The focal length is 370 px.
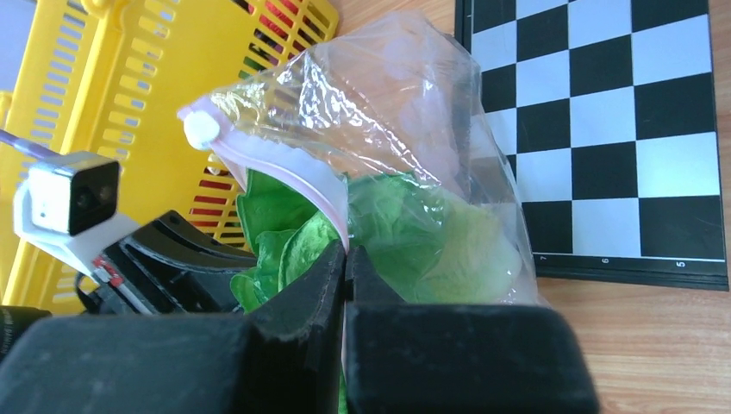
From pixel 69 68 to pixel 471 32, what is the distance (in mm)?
522

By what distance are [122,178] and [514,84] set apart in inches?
13.43

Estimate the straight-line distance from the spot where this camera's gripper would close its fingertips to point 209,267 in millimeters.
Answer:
118

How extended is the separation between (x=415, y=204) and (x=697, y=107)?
0.18 meters

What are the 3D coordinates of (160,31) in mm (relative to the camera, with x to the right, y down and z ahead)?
(-168, -145, 306)

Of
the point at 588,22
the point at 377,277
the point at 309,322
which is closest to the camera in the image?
the point at 309,322

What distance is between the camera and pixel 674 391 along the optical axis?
0.745 ft

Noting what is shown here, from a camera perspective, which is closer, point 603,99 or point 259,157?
point 259,157

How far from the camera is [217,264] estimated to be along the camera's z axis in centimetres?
23.2

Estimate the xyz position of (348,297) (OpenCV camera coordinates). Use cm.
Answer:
(-0.3, 2.4, 9.8)

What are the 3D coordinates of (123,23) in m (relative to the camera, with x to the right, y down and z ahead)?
(-0.181, -0.138, 0.279)

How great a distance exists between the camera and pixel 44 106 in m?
0.49

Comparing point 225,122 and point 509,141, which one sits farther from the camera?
point 509,141

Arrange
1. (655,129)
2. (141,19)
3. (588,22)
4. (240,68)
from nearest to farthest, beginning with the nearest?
(655,129) < (588,22) < (141,19) < (240,68)

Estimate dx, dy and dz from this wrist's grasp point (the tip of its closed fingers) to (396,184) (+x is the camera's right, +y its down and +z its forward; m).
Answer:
(0.021, -0.027, 0.009)

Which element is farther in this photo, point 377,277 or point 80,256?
point 80,256

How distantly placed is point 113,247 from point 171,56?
0.19 metres

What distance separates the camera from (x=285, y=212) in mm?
172

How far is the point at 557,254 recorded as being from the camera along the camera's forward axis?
24.4 cm

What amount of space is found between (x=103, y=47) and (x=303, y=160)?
0.766 ft

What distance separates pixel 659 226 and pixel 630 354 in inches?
3.59

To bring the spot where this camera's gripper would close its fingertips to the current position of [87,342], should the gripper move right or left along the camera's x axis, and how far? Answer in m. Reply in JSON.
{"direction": "left", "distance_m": 0.018}

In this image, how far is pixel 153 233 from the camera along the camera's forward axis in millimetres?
228

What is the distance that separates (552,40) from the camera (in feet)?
0.87

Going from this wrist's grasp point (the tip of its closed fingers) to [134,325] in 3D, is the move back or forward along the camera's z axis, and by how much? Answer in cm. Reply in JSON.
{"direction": "back", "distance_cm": 11.6}

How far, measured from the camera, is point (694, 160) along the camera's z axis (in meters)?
0.21

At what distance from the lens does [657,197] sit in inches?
8.49
